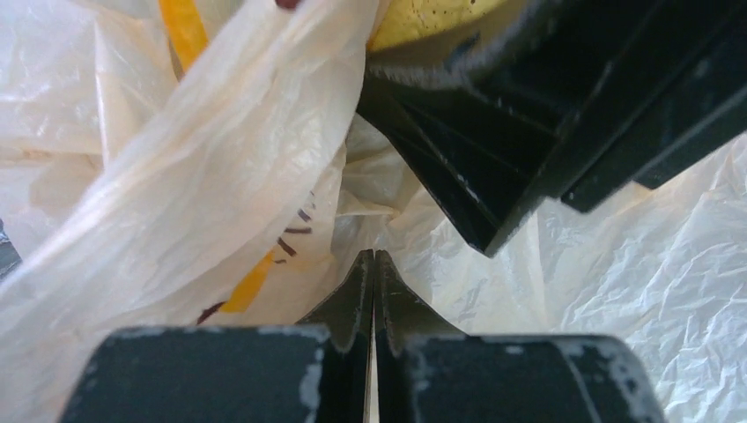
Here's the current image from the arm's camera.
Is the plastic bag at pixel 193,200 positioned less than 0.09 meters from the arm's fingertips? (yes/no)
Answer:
Yes.
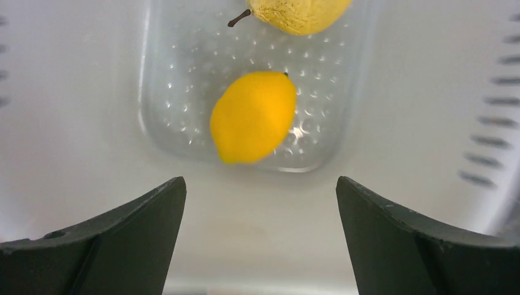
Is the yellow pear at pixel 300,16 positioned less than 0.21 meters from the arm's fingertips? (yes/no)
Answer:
Yes.
